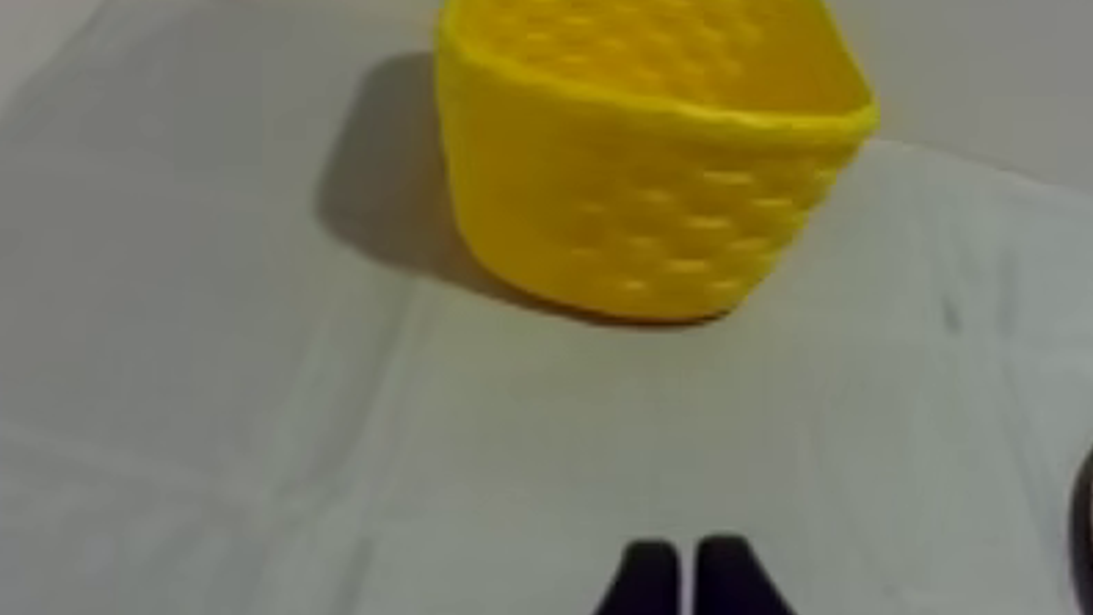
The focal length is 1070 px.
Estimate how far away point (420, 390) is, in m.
0.415
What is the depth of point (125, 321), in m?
0.402
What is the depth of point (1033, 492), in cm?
45.2
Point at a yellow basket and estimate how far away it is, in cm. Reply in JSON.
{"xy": [655, 186], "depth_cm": 41.8}
